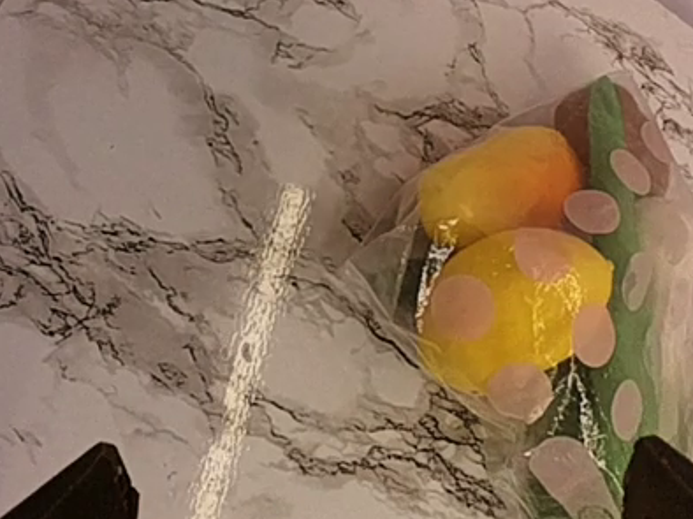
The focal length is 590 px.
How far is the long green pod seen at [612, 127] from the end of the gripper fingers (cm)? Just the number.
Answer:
25.4
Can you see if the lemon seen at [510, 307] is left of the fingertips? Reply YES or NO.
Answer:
NO
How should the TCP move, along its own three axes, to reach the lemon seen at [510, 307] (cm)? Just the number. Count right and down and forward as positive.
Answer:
5.3, 5.2, 11.8
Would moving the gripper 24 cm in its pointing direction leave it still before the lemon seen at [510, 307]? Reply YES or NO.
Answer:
NO
